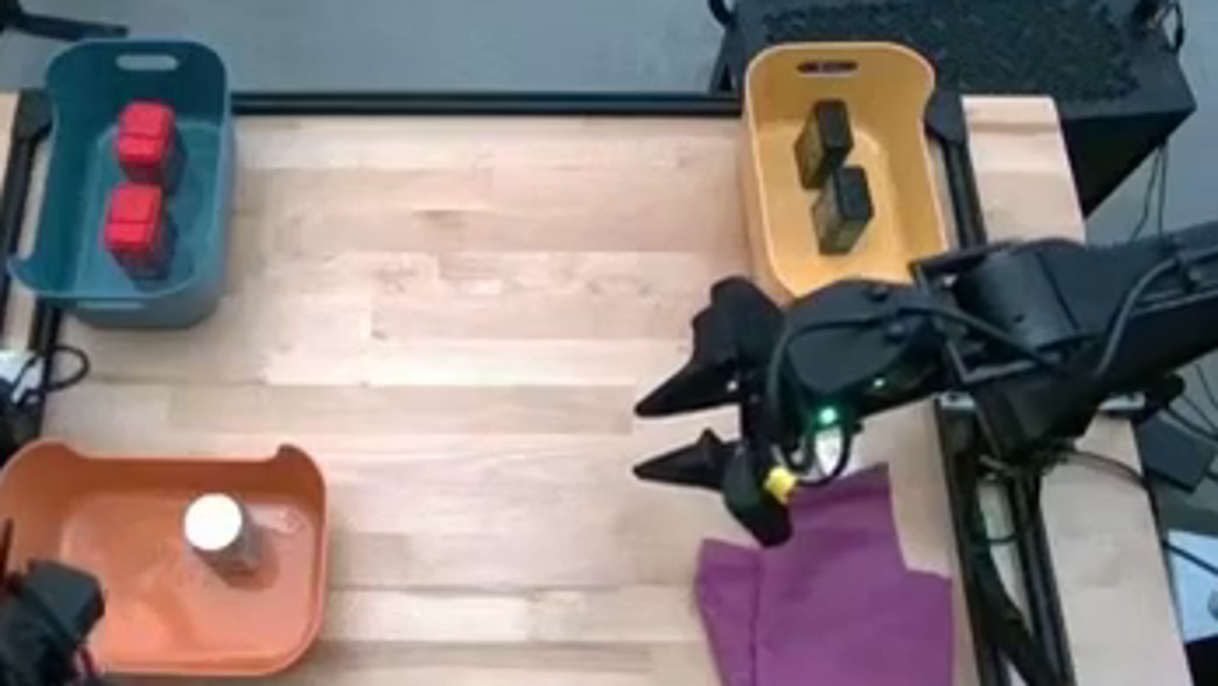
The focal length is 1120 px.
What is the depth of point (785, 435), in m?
0.691
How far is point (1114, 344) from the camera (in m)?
0.830
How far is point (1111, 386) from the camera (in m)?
0.834
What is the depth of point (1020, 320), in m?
0.609
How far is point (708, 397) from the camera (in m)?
0.760
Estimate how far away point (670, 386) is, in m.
0.756
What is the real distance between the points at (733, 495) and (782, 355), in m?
0.090
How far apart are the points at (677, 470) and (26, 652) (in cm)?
41.1
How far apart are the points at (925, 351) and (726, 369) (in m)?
0.108
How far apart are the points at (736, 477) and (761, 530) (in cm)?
3.6
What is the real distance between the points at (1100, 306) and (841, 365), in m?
0.155
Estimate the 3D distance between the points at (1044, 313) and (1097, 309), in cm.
3.2
